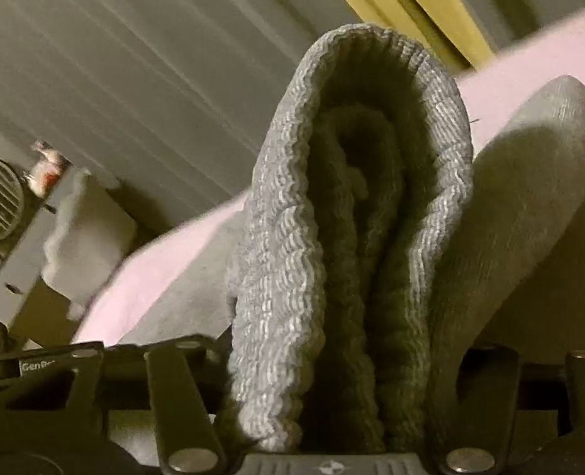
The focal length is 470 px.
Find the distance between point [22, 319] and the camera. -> around 1.46 m
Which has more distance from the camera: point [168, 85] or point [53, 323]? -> point [53, 323]
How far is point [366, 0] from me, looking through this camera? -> around 0.91 m
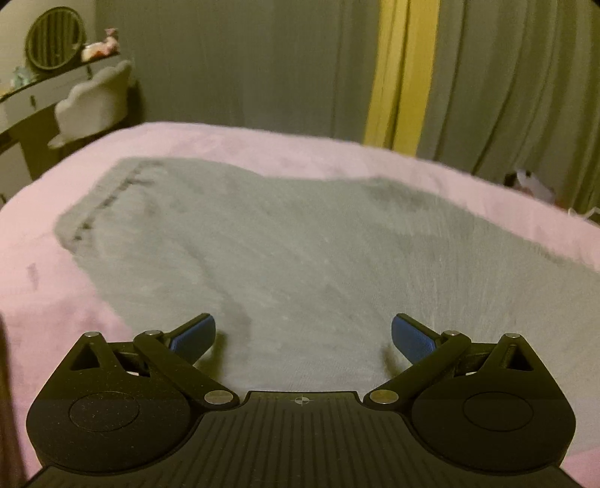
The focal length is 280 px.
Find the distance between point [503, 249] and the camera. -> around 0.22 m
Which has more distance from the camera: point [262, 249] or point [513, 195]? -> point [513, 195]
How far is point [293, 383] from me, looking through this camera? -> around 0.17 m
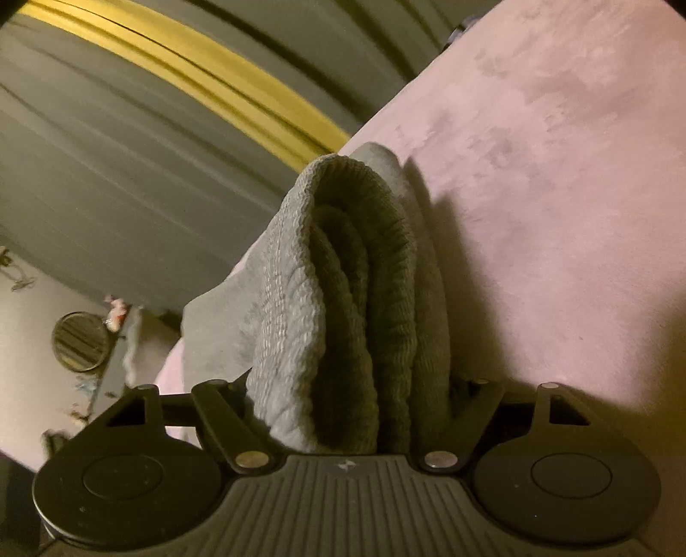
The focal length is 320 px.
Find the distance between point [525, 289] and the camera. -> around 0.11 m
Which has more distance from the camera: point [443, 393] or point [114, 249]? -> point [114, 249]
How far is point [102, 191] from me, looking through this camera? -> around 1.02 m
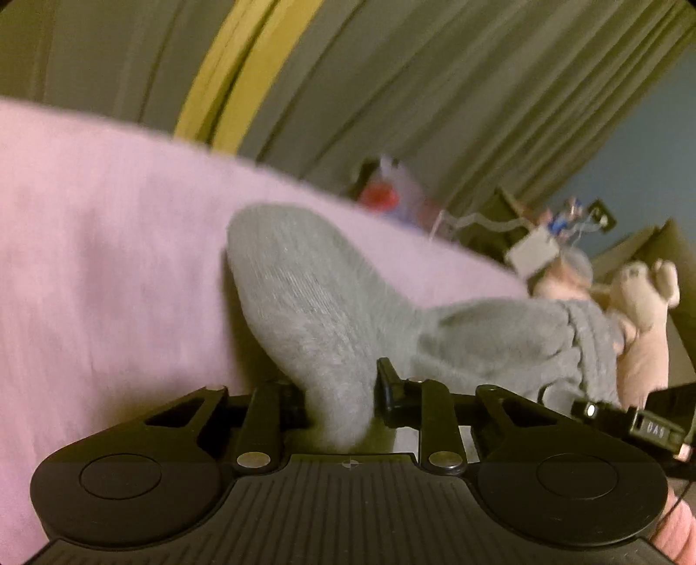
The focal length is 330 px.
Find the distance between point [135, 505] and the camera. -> around 0.04 m
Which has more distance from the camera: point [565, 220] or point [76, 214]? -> point [565, 220]
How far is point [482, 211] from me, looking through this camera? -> around 1.30 m
